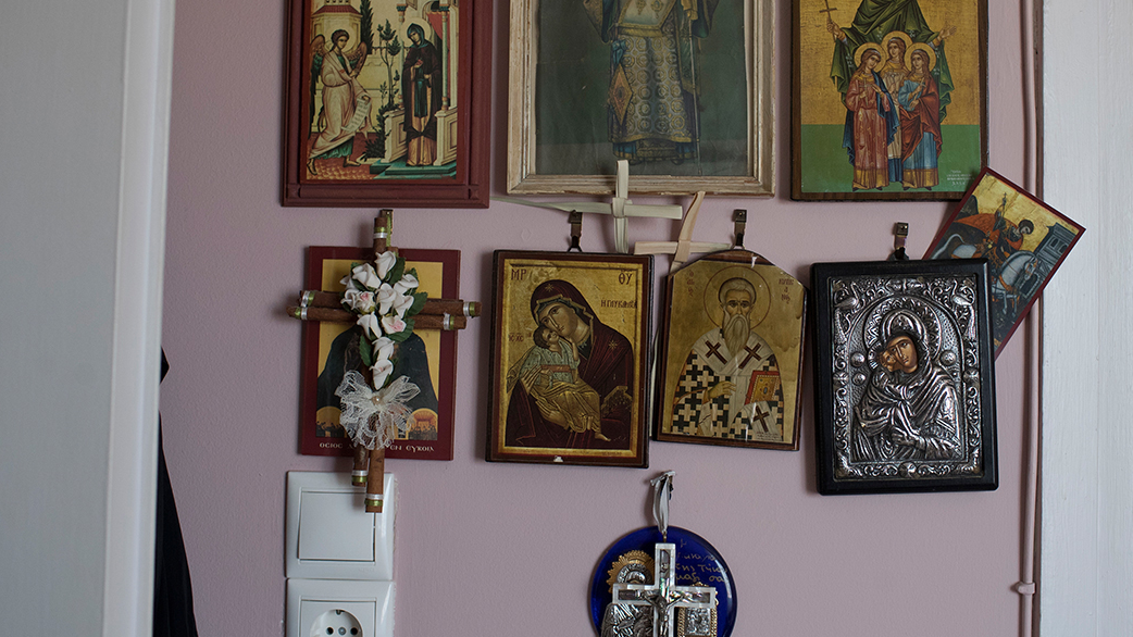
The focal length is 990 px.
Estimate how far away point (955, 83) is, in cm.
76.4
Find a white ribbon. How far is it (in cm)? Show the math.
Location: (374, 410)
Edges: (340, 408), (411, 411)
Size in pixels = √((411 - 340)² + (411 - 408)²) = 71 px
Physical size ≈ 5.3 cm
Distance = focal length · physical size / size in pixels = 990 · 5.3 / 71 = 73.9 cm
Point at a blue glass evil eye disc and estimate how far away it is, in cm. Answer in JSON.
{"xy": [687, 575], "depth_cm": 75.5}
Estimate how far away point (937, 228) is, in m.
0.770
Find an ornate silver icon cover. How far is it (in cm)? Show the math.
Location: (904, 377)
Edges: (893, 261), (910, 488)
Size in pixels = √((910 - 893)² + (488 - 261)²) = 228 px
Physical size ≈ 17.3 cm
Distance = focal length · physical size / size in pixels = 990 · 17.3 / 228 = 75.1 cm
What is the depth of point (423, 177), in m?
0.759
